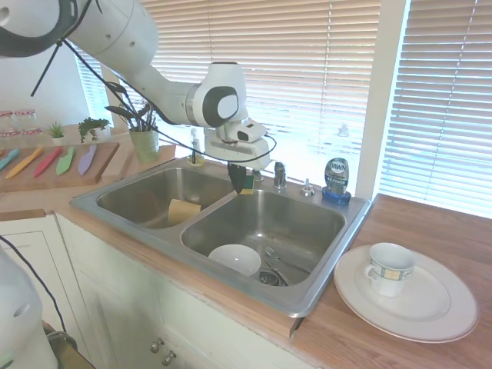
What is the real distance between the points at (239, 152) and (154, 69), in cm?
27.6
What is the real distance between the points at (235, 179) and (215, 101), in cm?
27.0
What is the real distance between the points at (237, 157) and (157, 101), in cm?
23.8
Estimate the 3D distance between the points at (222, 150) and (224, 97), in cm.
19.9
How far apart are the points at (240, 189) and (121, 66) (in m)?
0.464
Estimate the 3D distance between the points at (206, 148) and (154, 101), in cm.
22.4
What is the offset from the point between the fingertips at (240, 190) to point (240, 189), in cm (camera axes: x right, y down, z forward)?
0.0, -0.3, -1.9
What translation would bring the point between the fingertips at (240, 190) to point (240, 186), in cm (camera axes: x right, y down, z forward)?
0.0, -1.1, -2.5
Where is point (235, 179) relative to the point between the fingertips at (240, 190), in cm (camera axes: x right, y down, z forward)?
-1.2, -3.0, -2.6
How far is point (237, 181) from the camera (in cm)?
83.7
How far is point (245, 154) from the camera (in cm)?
76.0
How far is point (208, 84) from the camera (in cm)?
63.4
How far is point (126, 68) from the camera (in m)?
0.467
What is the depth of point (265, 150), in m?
0.741
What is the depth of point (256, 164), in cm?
75.3
